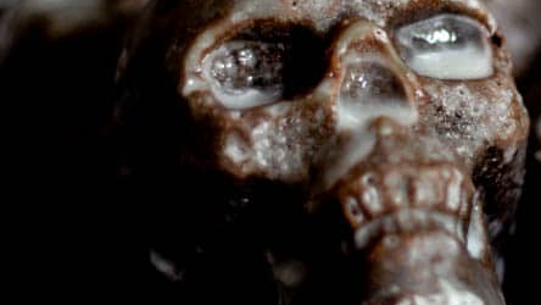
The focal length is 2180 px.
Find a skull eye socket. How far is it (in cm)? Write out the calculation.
Pixel: (263, 68)
Edges: (207, 81), (323, 55)
Size in pixels = √((323 - 207)² + (81 - 55)²) = 119 px
Actual size ≈ 1.6 cm
Depth = focal length × actual size / size in pixels = 2180 × 1.6 / 119 = 29.3 cm
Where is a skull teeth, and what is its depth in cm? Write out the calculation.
Pixel: (408, 200)
Edges: (341, 205), (472, 197)
Size in pixels = √((472 - 341)² + (205 - 197)²) = 131 px
Actual size ≈ 1.7 cm
Depth = focal length × actual size / size in pixels = 2180 × 1.7 / 131 = 28.3 cm
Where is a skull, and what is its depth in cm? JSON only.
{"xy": [329, 157], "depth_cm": 28.1}
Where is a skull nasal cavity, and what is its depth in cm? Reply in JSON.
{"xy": [372, 94], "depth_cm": 28.8}
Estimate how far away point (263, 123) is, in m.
0.283
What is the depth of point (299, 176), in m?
0.282
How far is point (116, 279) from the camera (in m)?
0.317
